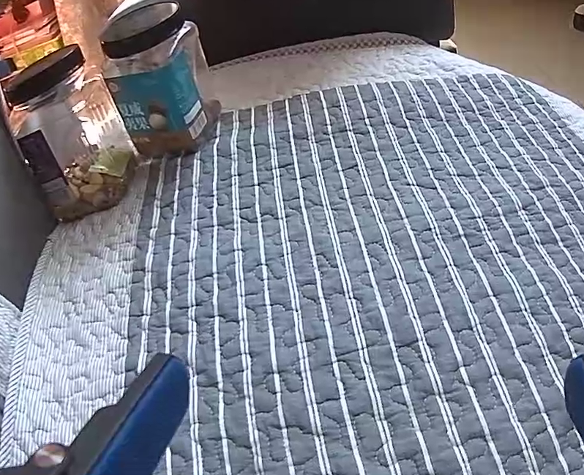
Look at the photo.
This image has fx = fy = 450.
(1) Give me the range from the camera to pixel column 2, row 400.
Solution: 319 mm
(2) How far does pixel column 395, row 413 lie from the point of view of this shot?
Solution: 285 mm
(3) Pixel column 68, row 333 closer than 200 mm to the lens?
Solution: no
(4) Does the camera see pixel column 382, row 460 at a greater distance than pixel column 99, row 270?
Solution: no
